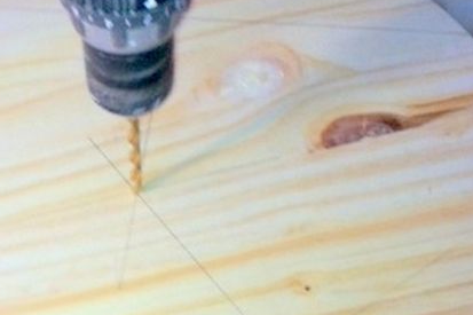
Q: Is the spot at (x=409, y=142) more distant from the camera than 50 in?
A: nope
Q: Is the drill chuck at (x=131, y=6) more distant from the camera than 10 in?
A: yep
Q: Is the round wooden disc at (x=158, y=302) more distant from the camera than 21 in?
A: yep
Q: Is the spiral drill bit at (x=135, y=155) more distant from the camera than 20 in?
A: yep
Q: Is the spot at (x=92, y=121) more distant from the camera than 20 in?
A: yep
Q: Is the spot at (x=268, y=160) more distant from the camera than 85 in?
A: nope
